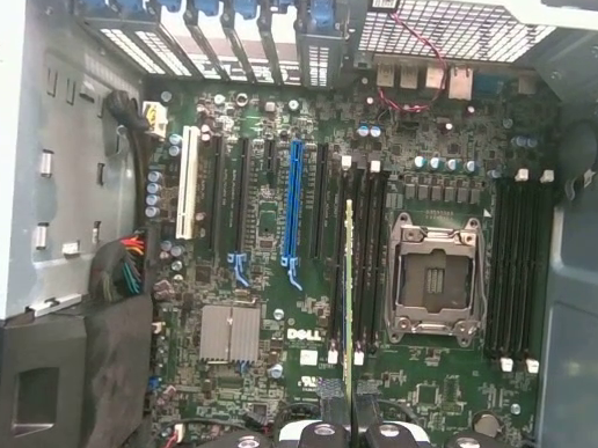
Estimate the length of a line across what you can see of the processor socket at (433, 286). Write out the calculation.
Real size ~ 8.2 cm
Opposite edges: (431, 334), (437, 229)
Size in the image = sqrt((437 - 431)**2 + (334 - 229)**2) = 105 px
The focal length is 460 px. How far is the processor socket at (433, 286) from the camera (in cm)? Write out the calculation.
Depth = focal length * real size / size in the image = 460 * 8.2 / 105 = 35.9 cm
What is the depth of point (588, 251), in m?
0.318
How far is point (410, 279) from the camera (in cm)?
35.7
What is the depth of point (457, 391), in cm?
36.2
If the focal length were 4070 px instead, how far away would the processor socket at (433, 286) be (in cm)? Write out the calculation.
Depth = focal length * real size / size in the image = 4070 * 8.2 / 105 = 317.8 cm
